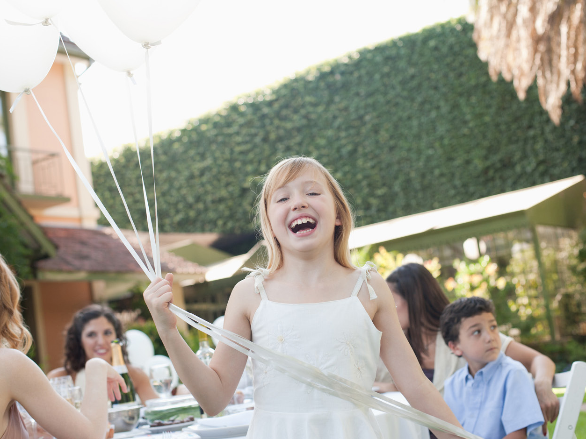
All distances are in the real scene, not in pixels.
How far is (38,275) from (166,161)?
7652 mm

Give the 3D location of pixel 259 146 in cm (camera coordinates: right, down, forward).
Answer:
(-84, -181, 1464)

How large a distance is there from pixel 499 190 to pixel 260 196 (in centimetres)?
1048

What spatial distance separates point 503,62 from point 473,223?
239 centimetres

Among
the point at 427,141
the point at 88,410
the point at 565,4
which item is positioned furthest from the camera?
the point at 427,141

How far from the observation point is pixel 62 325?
10120 mm

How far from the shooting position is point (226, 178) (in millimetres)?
15032

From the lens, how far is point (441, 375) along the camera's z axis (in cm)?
290

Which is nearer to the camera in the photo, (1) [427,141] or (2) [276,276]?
(2) [276,276]

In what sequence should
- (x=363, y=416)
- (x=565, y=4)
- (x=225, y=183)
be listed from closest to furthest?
(x=363, y=416)
(x=565, y=4)
(x=225, y=183)

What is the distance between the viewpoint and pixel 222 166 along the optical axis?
15.1m

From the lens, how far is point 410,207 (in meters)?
12.7

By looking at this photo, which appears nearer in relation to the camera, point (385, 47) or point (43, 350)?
point (43, 350)

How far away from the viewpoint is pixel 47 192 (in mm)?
10409

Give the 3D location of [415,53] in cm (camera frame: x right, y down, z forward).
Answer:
(262, -356, 1265)

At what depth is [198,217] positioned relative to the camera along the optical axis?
50.6 ft

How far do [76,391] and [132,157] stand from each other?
14408 mm

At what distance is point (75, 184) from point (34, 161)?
959 millimetres

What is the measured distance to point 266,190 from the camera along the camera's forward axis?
1822 mm

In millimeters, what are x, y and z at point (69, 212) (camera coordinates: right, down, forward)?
(-4166, -127, 10944)

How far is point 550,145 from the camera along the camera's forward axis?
1095cm

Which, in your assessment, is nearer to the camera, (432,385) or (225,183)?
(432,385)

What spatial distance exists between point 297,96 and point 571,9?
7.60 m
